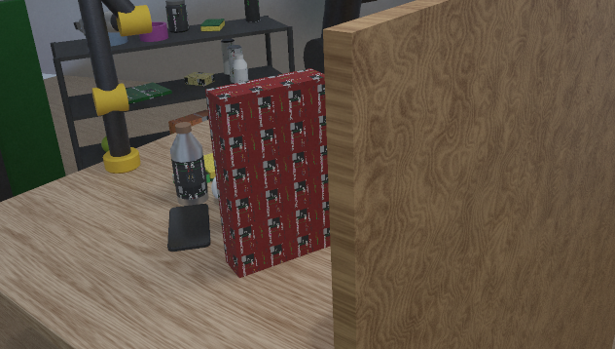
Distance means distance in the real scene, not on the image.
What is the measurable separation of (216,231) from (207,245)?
0.05m

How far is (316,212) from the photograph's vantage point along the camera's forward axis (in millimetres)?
990

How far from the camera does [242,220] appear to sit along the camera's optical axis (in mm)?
922

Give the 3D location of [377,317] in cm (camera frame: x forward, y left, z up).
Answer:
(43.9, -5.1, -10.4)

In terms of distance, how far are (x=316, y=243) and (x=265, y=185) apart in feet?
0.52

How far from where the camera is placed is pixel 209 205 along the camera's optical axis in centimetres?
118.8

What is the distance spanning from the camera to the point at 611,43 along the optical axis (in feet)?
2.56

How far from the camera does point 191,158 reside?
1.15m

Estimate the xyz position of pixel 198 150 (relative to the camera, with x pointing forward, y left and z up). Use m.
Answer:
(1.153, 0.211, 0.046)

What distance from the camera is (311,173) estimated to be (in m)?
0.96

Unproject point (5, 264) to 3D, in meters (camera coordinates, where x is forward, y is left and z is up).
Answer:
(1.027, 0.516, -0.154)

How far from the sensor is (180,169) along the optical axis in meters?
1.16

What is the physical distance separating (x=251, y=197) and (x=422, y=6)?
0.57m

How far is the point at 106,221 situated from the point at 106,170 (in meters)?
0.24

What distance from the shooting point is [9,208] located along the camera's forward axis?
1216 millimetres

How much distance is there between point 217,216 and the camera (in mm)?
1144
